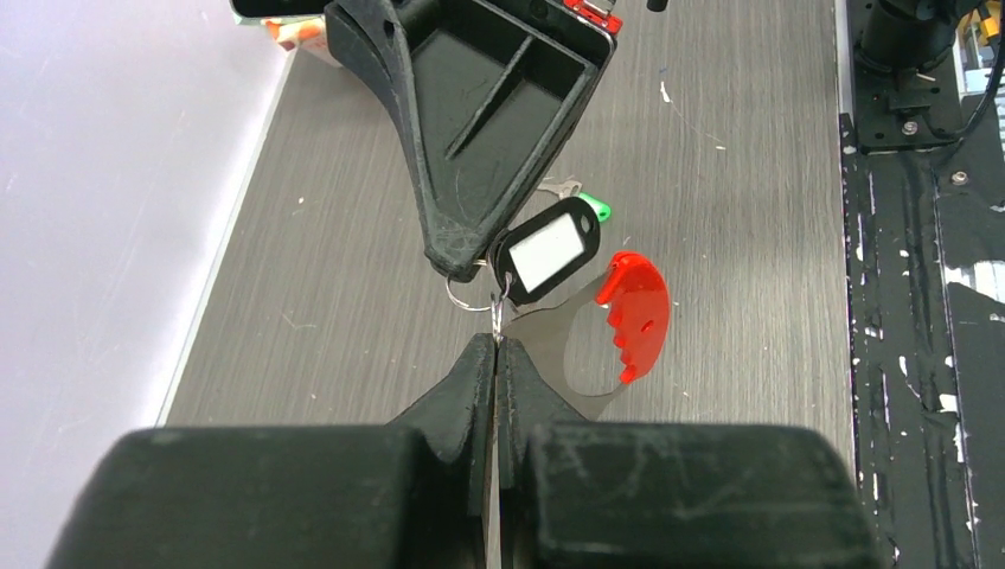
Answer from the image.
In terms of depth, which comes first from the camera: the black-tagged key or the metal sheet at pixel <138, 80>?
the black-tagged key
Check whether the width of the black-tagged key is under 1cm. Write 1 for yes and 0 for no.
0
